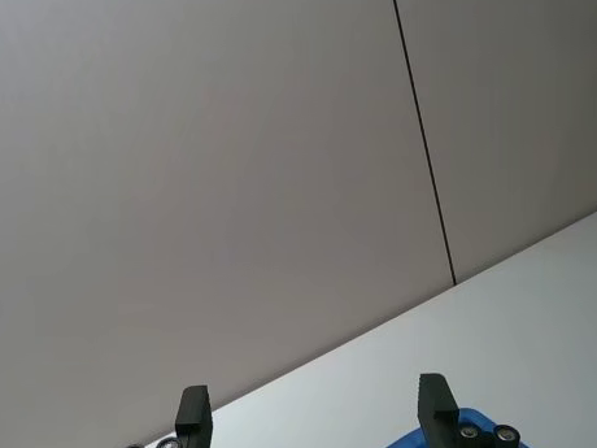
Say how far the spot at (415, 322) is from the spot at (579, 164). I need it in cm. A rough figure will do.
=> 36 cm
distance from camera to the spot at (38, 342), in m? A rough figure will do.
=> 0.48 m
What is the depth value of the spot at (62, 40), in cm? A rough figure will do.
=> 45 cm
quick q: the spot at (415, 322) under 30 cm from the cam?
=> no
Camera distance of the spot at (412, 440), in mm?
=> 354 mm
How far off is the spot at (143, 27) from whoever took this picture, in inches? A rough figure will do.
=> 19 in
